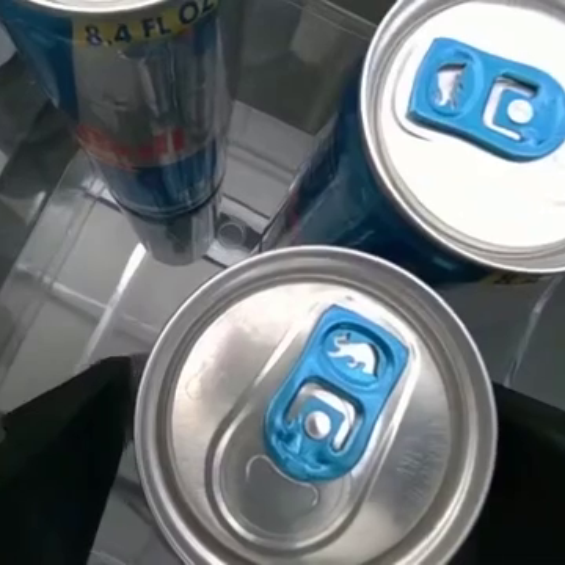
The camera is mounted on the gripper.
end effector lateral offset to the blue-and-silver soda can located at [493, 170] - 1.3 in right.
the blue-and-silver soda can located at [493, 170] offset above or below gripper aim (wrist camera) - 1.8 in up.
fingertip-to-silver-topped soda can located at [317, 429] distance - 1.6 in.
